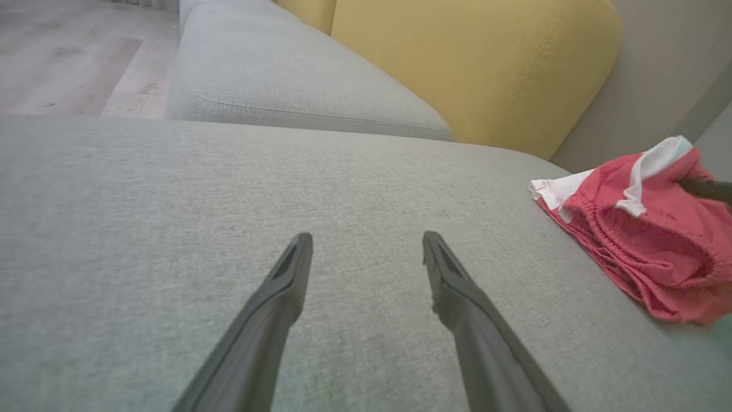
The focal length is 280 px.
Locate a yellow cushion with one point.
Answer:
(474, 69)

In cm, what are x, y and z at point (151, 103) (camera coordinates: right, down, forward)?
(-80.8, -43.3, 101.9)

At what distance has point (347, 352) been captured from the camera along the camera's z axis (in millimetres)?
113

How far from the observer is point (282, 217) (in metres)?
0.164

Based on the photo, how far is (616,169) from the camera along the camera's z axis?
257mm

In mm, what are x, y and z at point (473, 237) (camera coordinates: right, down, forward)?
(77, 14, 200)

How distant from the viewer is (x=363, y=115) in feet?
1.672

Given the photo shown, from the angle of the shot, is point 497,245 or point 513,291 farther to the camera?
point 497,245

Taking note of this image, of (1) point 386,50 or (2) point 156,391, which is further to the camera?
(1) point 386,50

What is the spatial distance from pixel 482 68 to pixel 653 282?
0.581 metres

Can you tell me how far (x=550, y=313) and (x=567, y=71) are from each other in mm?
636

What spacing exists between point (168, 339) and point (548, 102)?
764 mm

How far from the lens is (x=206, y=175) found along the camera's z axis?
7.01 inches

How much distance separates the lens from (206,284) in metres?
0.118

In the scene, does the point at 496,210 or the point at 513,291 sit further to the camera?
the point at 496,210

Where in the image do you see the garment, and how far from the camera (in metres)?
[645, 229], 0.222 metres

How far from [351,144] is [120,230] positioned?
21.0 cm

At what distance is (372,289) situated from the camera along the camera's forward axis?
5.53 inches

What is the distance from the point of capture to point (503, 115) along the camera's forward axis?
0.620 m
